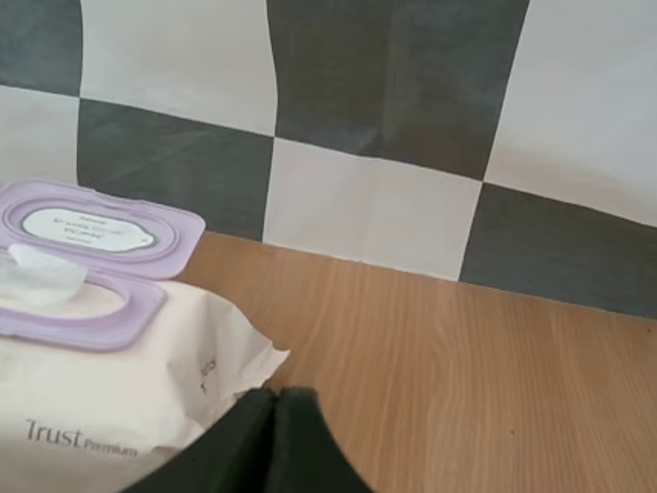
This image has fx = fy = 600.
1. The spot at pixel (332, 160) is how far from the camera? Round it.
around 17 inches
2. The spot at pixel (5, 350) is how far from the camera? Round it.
around 9 inches
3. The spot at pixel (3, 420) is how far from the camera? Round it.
around 8 inches
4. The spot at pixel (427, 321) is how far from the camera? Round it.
around 16 inches
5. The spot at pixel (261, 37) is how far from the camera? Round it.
around 16 inches
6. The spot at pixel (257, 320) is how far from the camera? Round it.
around 15 inches
